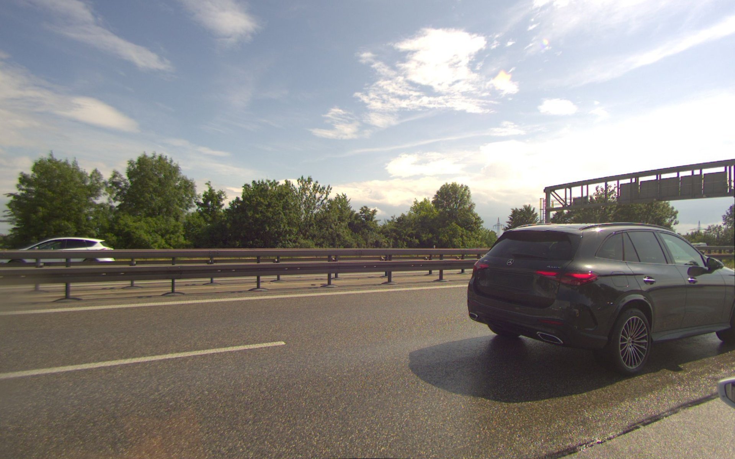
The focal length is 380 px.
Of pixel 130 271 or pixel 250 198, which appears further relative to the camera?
pixel 250 198

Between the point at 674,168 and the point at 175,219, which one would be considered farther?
the point at 674,168

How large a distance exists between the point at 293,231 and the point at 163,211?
38.3 ft

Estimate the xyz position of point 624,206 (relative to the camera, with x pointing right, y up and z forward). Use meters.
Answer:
(39.83, 3.82, 58.95)

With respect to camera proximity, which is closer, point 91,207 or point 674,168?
point 91,207

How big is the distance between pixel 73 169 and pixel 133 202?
25.8 ft

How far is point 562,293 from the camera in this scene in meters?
3.69

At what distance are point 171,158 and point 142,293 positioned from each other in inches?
1203

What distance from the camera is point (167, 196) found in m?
33.5

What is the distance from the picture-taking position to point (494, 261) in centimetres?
429

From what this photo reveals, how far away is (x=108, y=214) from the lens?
104 feet

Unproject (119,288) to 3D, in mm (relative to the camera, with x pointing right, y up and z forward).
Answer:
(-6437, -1387, 9677)

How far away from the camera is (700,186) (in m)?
33.5

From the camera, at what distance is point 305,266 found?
10.1m

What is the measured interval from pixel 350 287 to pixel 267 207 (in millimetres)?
24210

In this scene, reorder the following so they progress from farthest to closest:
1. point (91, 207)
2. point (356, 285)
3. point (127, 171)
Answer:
point (127, 171) → point (91, 207) → point (356, 285)

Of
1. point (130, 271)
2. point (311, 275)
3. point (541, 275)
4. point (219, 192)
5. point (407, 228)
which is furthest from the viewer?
point (219, 192)

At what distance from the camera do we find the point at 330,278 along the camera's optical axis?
12.0 meters

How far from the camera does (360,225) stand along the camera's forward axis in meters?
42.3

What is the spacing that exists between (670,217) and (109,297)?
3161 inches

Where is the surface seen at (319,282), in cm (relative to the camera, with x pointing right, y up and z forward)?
(-146, -136, 1072)

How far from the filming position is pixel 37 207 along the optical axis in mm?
26324

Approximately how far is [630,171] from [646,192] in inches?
99.3
